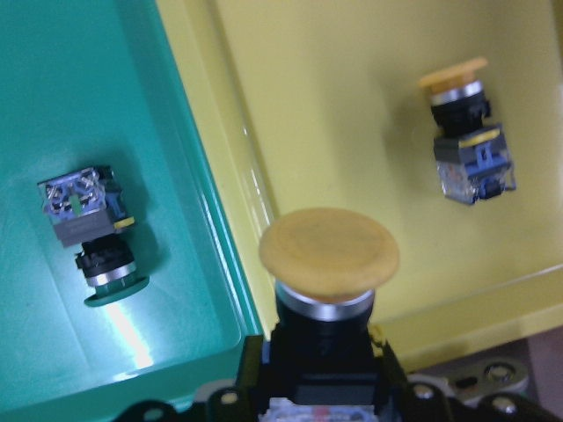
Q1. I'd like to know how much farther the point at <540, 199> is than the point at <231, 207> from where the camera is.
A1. The point at <540, 199> sits 39 mm further back.

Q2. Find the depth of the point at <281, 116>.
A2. Roughly 252 mm.

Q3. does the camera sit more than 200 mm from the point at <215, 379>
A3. yes

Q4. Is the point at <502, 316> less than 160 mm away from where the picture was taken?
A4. no

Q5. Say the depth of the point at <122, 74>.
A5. It's about 244 mm away.

